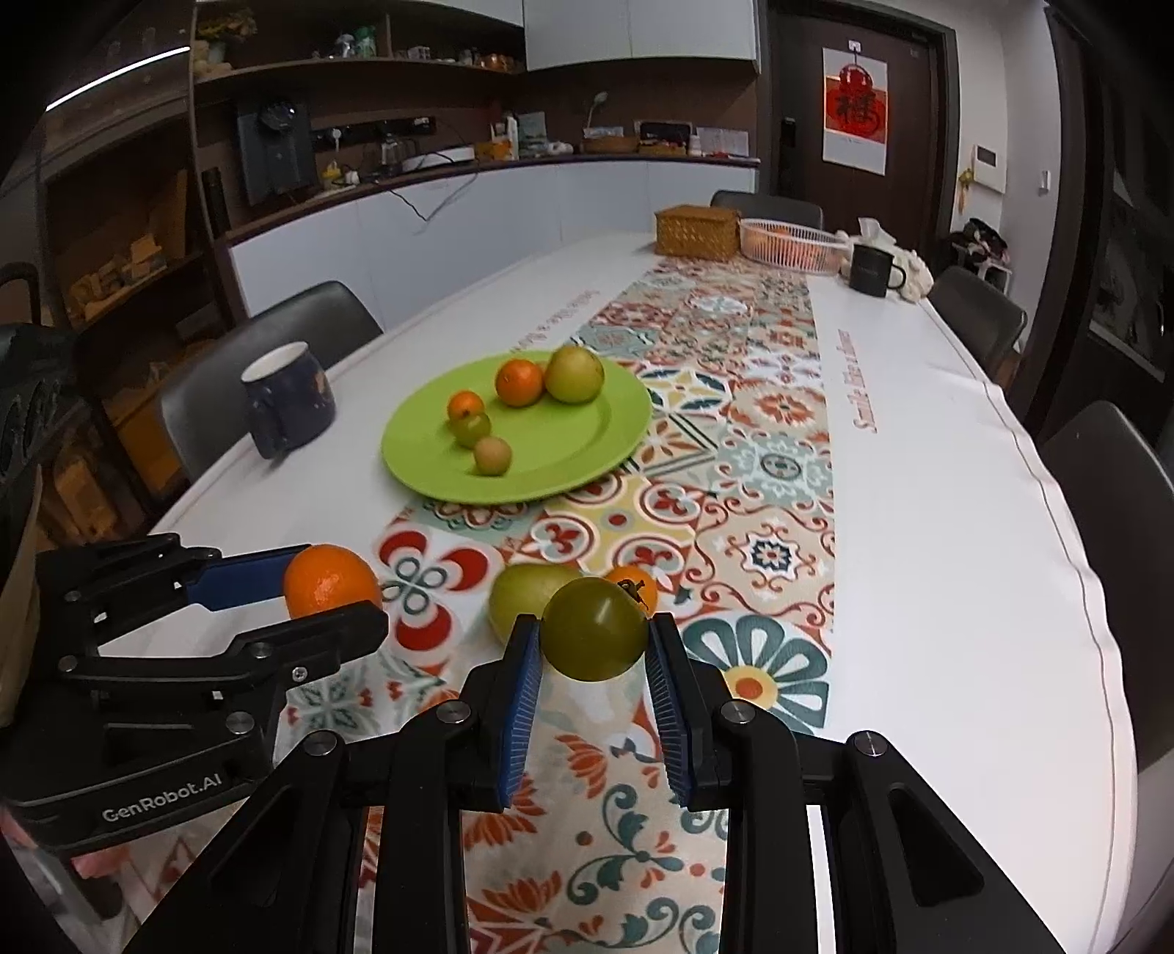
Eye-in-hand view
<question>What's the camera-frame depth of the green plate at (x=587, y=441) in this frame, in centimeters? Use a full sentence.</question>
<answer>The camera sees the green plate at (x=587, y=441) at a depth of 33.8 cm.</answer>
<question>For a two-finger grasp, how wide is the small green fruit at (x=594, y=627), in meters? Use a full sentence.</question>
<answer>The width of the small green fruit at (x=594, y=627) is 0.027 m.</answer>
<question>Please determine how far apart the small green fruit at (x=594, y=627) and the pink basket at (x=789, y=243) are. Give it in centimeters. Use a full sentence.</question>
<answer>The direct distance between the small green fruit at (x=594, y=627) and the pink basket at (x=789, y=243) works out to 91.4 cm.</answer>
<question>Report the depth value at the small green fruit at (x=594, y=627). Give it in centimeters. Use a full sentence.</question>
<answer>The camera sees the small green fruit at (x=594, y=627) at a depth of 10.4 cm.</answer>
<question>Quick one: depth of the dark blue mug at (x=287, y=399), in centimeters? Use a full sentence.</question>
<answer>The z-distance from the camera to the dark blue mug at (x=287, y=399) is 34.0 cm.</answer>
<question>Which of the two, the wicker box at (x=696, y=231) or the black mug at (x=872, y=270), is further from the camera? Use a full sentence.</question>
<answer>Measured from the camera, the farther of the wicker box at (x=696, y=231) and the black mug at (x=872, y=270) is the wicker box.</answer>
